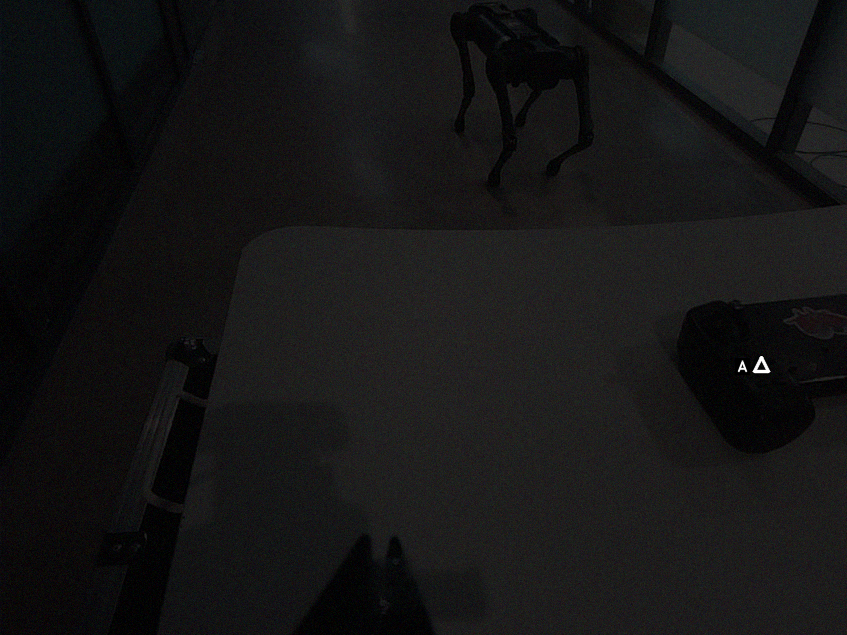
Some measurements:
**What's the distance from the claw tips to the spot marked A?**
Approx. 34.1 centimeters

